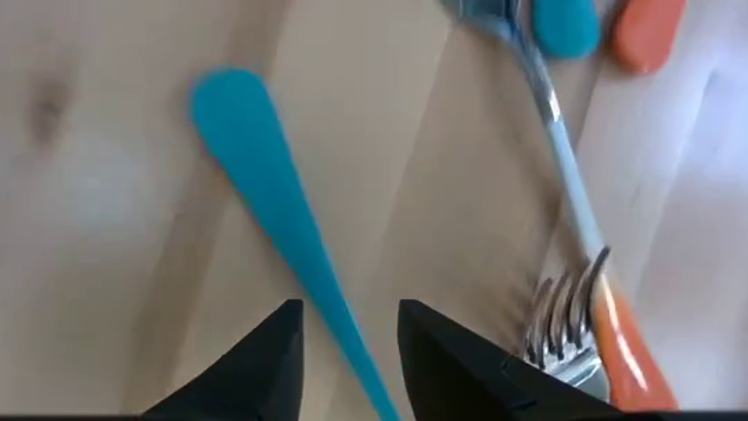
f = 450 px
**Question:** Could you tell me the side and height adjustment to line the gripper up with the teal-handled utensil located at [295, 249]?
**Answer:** Shift it 17 mm left and 12 mm up.

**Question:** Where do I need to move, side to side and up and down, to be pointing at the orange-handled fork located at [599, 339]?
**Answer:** Just 79 mm right and 22 mm down.

